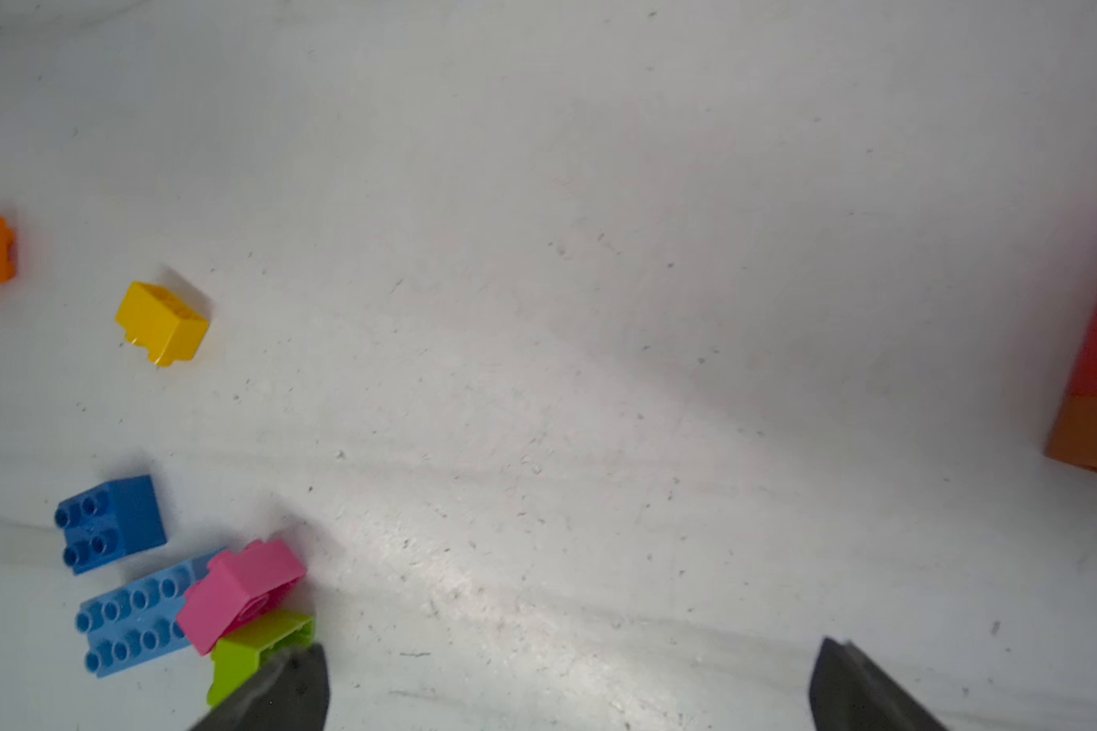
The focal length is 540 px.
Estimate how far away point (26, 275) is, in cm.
26.8
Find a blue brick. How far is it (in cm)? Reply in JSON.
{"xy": [123, 620], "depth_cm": 22.7}
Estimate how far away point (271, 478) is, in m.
0.233
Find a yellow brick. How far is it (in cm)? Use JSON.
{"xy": [160, 325], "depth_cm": 23.1}
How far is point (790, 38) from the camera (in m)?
0.192
